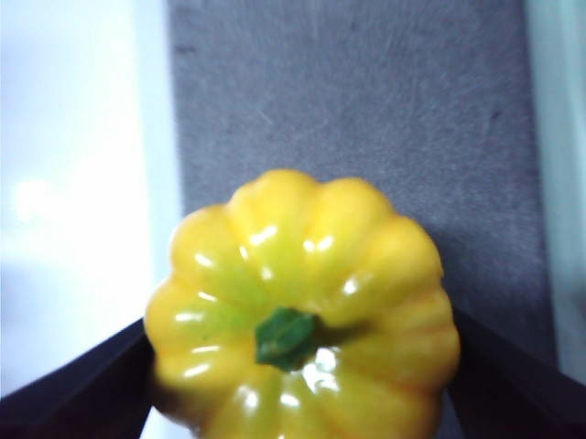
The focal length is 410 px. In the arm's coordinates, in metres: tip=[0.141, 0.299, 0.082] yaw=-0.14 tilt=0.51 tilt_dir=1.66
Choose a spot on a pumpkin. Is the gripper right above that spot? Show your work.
Pumpkin: pixel (302, 302)
Where the gripper would land: (303, 317)
Gap right in the image: about 0.004 m
Gap up in the image: about 0.007 m
Image right, in the arm's axes = (cos(yaw), sin(yaw)) = (cos(-0.14), sin(-0.14)) = (0.990, -0.140)
Image up, in the arm's axes = (-sin(yaw), cos(yaw)) = (0.140, 0.990)
Move = gap right * image right + gap up * image up = 0.004 * (0.990, -0.140) + 0.007 * (0.140, 0.990) = (0.005, 0.006) m
Target = tip + move = (0.141, 0.299) + (0.005, 0.006) = (0.146, 0.305) m
Length of the move = sqrt(0.005^2 + 0.006^2) = 0.008 m
Lined up (within 0.02 m)? 0.008 < 0.02, so yes
